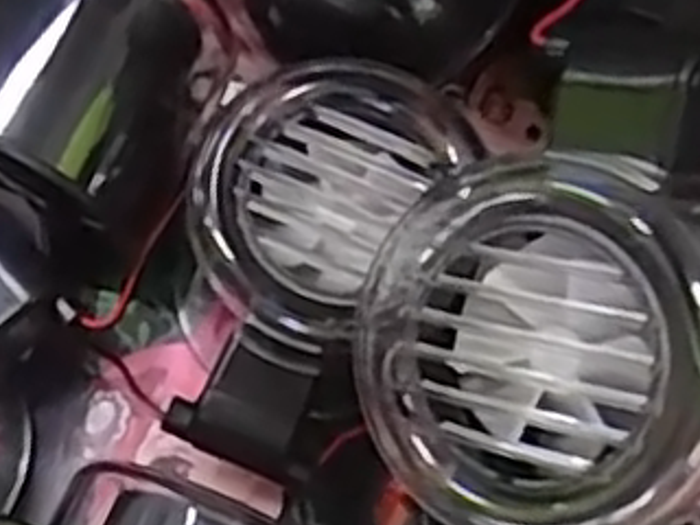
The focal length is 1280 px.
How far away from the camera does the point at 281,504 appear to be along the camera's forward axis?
0.27 meters

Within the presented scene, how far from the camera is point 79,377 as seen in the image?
27.2cm

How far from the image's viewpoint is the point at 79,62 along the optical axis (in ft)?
0.82

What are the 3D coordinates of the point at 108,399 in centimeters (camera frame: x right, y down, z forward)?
(-5.2, 2.9, 27.0)

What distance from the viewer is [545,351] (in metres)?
0.19

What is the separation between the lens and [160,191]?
25.3cm

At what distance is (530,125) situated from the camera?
0.991ft

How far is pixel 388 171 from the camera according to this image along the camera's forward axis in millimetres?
247

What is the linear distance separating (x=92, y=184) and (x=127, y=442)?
0.194ft

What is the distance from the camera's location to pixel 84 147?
246 mm

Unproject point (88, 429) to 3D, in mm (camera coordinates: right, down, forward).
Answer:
(-56, 36, 268)

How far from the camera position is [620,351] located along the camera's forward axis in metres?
0.19

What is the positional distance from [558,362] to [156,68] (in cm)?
10.6

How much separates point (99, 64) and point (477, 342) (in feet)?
0.33

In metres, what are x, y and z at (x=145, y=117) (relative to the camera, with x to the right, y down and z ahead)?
(-0.040, -0.028, 0.250)
